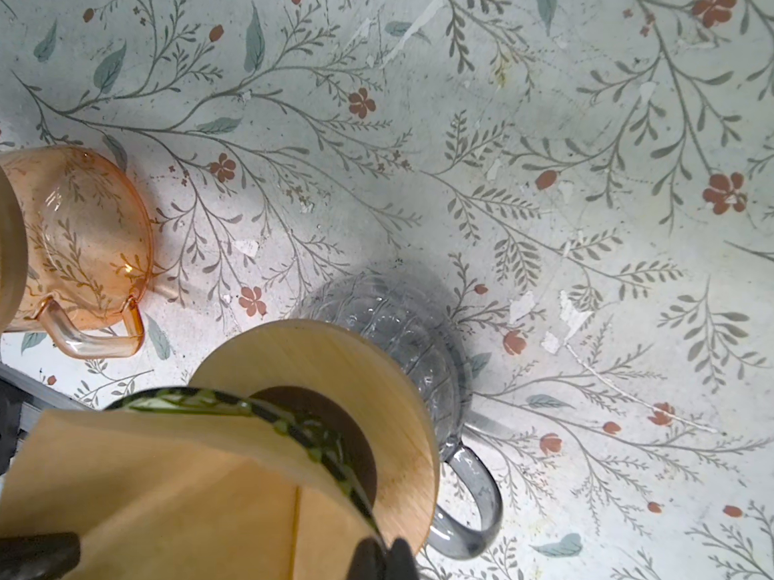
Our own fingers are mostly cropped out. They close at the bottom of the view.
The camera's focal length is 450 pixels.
if the hand moves 0.1 m straight ahead, does it still fall short of the dripper at <316, 361>
Reply YES or NO.
Answer: NO.
Lateral offset, tool tip to the orange server at <93, 229> (m)? Count right as positive.
Answer: -0.181
For alignment with the orange server at <93, 229>, how much vertical motion in the tool frame does the gripper need (m)? Use signs: + is up.
Answer: +0.001
Sideways move to line up with the dripper at <316, 361>, please. Measure in m. Positive means right.
Answer: -0.022
